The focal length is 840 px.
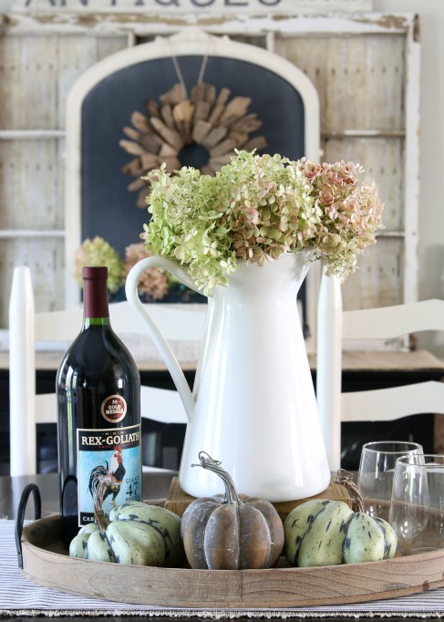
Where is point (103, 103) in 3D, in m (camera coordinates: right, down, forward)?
(-0.38, -0.66, 2.68)

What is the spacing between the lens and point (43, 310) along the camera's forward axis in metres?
2.74

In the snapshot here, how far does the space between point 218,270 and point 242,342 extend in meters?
0.08

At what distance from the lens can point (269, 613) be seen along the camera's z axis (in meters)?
0.65

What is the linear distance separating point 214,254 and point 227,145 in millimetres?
1952

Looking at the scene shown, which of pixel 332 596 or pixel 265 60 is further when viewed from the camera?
pixel 265 60

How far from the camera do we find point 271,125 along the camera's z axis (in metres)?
2.67

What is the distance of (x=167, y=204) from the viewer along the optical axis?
779mm

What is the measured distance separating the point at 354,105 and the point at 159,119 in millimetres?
635

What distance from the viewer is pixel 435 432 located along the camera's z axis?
231cm

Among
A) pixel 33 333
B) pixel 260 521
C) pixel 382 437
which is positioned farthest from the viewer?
pixel 382 437

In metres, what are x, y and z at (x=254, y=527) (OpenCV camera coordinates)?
(0.03, 0.17, 0.66)

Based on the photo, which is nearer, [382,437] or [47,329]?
[47,329]

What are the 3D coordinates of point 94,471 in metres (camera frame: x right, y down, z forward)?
(-0.11, 0.14, 0.76)

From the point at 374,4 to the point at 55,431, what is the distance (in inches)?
66.7

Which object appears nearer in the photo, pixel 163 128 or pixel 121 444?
pixel 121 444

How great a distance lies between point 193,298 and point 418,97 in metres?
0.96

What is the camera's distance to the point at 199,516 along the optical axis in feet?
2.18

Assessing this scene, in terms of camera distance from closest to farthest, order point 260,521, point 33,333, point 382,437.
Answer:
point 260,521
point 33,333
point 382,437

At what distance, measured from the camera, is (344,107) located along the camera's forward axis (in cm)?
272

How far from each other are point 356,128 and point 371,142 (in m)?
0.07

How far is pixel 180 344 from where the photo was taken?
97.3 inches

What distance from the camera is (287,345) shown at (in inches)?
31.9
